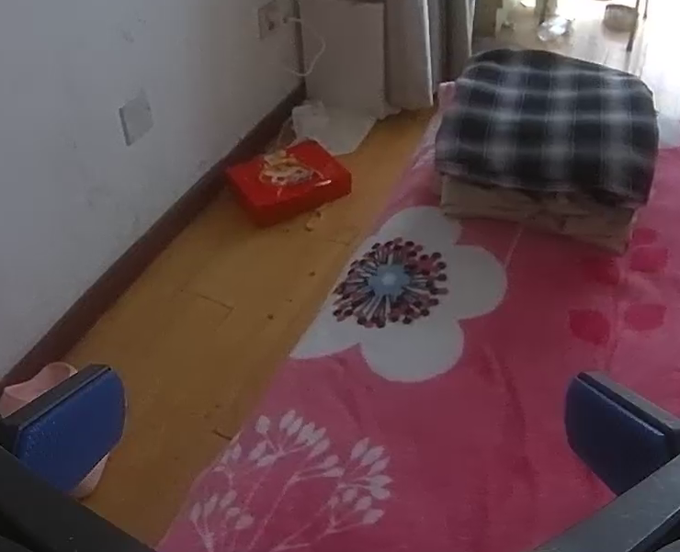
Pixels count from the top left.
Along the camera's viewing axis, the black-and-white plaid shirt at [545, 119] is 72.8 cm out.
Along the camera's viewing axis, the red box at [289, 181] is 153.7 cm out.
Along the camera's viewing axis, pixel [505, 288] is 69.1 cm out.
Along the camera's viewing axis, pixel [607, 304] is 66.8 cm out.
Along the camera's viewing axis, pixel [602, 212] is 71.1 cm out.
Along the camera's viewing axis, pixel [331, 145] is 168.7 cm out.
